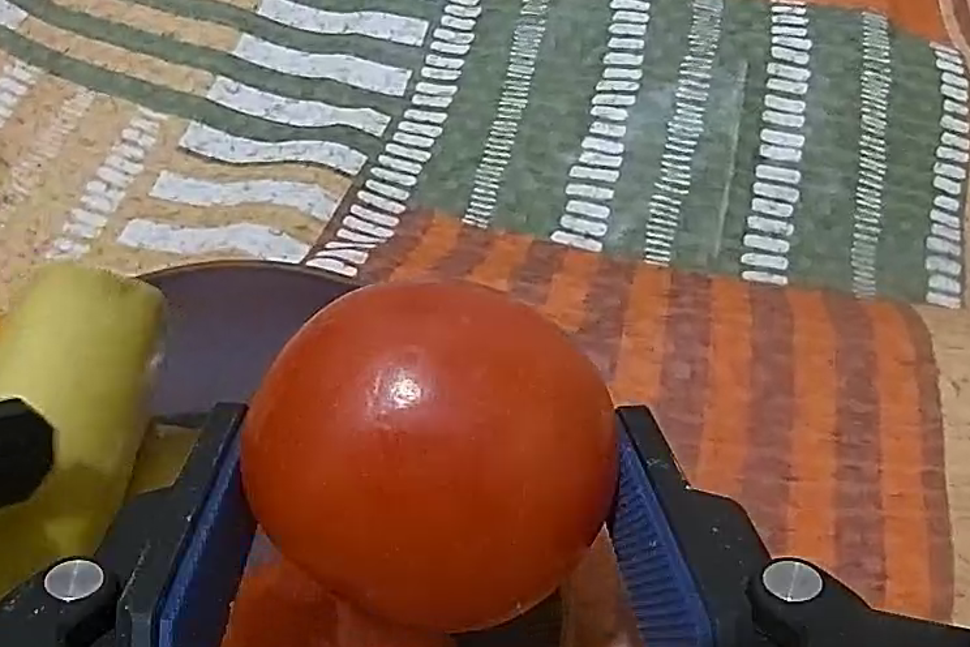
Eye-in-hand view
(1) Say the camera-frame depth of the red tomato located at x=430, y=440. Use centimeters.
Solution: 9.0 cm.
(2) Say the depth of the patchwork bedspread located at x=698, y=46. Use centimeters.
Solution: 29.0 cm.
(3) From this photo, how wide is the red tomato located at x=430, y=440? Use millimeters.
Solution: 47 mm.
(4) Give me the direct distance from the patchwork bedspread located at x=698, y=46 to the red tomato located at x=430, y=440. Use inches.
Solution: 9.6 in.
